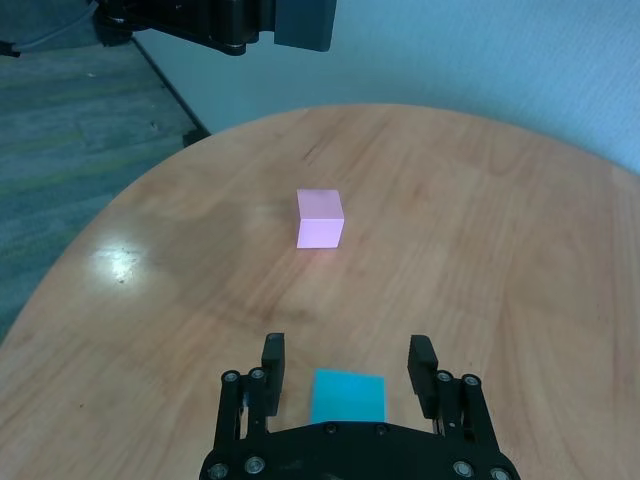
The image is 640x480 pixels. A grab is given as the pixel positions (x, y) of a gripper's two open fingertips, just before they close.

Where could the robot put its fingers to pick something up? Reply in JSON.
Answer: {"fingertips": [[280, 226], [350, 227]]}

